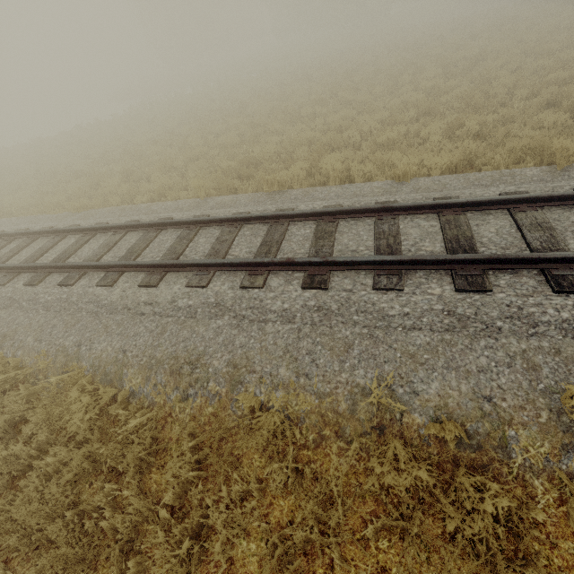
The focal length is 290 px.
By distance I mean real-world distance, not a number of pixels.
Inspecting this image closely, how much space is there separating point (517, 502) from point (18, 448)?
19.9 ft

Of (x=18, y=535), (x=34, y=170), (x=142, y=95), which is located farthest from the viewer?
(x=142, y=95)

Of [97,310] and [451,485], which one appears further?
[97,310]

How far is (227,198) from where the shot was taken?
8031 mm

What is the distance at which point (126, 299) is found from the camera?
5.38 m

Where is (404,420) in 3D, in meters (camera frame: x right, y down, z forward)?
(1.31, 1.48, 3.19)

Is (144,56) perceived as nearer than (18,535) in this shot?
No

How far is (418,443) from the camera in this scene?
316cm

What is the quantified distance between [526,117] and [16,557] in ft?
44.6

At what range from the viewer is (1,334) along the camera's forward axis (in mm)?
5629

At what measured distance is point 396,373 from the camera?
343 cm

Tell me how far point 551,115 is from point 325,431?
32.7ft

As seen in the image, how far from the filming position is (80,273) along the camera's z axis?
246 inches

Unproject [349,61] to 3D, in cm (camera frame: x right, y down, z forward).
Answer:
(449, -1623, 2066)

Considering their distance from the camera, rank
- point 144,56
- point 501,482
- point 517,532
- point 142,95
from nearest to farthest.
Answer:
point 517,532 < point 501,482 < point 142,95 < point 144,56

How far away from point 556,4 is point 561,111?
21116 mm

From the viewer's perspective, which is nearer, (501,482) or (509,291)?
(501,482)

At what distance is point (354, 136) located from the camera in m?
9.86

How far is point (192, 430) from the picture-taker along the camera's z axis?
3754mm

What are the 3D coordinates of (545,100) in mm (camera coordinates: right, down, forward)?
(7846, -5671, 8703)

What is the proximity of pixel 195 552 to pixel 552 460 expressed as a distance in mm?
3605

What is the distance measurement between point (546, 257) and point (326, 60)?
26.3 metres
